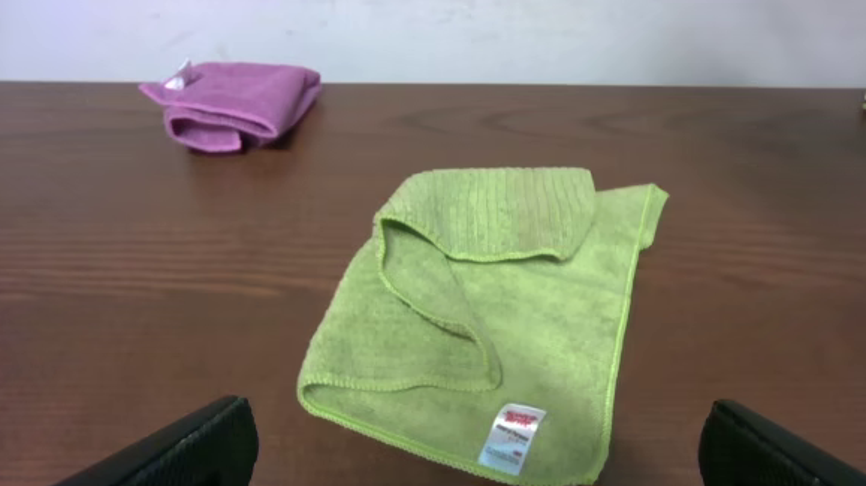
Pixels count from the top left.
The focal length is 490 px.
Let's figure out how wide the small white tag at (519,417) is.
The physical width of the small white tag at (519,417) comes out to 0.8 in.

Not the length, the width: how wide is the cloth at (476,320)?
The real width of the cloth at (476,320) is roughly 6.9 in.

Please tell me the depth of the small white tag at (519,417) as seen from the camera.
Looking through the camera, the small white tag at (519,417) is about 10.0 in away.

